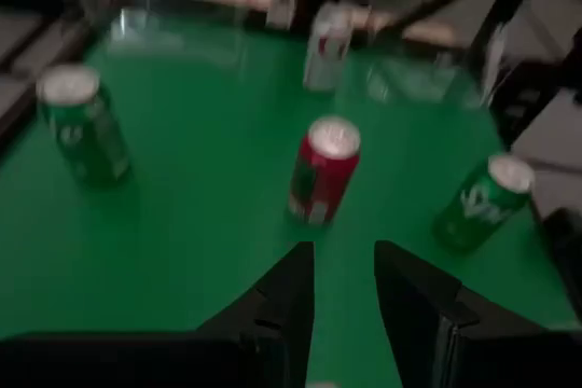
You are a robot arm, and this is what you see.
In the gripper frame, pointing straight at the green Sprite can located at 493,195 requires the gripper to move down.
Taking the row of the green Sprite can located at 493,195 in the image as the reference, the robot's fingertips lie below it.
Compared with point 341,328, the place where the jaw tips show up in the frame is higher.
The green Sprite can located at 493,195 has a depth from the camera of 37.3 cm.
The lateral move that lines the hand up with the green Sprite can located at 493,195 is 18.6 cm right.
